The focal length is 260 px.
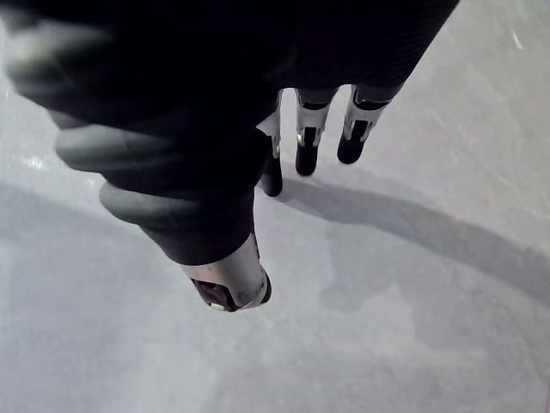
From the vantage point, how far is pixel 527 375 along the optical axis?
191 millimetres

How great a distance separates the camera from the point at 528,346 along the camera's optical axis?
0.630 ft

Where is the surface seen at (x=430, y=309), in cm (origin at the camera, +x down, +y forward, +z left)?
(6.1, 17.1, -10.6)

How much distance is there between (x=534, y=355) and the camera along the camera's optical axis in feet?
0.635

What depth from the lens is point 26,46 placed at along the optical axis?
3.4cm

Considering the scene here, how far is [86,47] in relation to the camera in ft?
0.111

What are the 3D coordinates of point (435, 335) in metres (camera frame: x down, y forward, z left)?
(0.078, 0.171, -0.109)

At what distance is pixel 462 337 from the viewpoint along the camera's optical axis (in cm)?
17.6

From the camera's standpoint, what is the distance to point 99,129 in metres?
0.043

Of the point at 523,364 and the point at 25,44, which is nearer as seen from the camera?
the point at 25,44

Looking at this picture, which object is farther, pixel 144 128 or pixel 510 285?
pixel 510 285

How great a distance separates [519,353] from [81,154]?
285 millimetres

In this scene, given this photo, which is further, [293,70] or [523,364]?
[523,364]

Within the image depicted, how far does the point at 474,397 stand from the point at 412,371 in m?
0.059

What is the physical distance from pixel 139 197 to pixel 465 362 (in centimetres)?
22.7

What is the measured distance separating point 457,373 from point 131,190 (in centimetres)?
22.6

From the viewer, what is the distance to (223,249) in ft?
0.219
